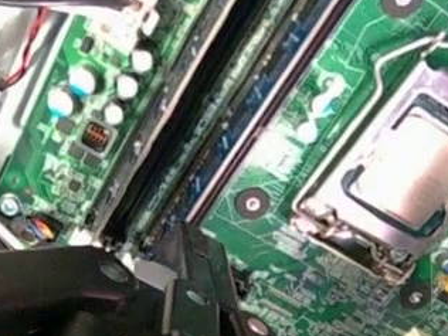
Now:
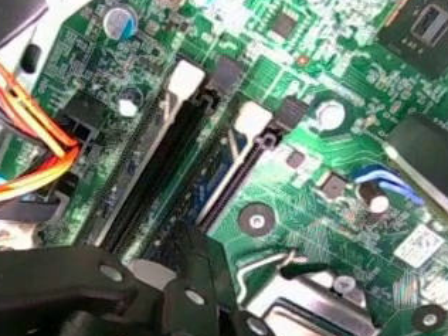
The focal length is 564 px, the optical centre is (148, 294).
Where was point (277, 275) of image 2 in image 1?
[421, 65]
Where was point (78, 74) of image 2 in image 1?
out of view
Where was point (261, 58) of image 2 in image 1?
out of view
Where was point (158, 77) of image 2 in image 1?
out of view
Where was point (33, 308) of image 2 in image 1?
on the gripper
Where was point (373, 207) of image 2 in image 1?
out of view
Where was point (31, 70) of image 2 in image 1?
out of view
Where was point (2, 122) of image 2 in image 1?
out of view
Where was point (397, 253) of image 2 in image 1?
out of view
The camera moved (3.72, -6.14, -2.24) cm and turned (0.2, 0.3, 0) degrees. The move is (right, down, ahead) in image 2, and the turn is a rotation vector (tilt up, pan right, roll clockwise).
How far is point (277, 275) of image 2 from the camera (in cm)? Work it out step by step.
In image 1: (421, 65)
Lens distortion: small
Corrected for the turn = (421, 65) rotated by (-0.2, -0.3, 0) degrees = (417, 68)
Shift in y = 68 - 275 = -207 px
Pixels from centre = 68 - 294 = -226 px
Depth = (focal length * move down - pixels from centre * move ahead) / shift = (564 * (-6.14) - (-226) * (-2.24)) / (-207) = (-3462.96 - 506.24) / (-207) = -3969.2 / (-207) = 19.2 cm
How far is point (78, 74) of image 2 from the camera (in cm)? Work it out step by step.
In image 1: out of view, so can't triangulate
Estimated depth ≈ 16.0 cm
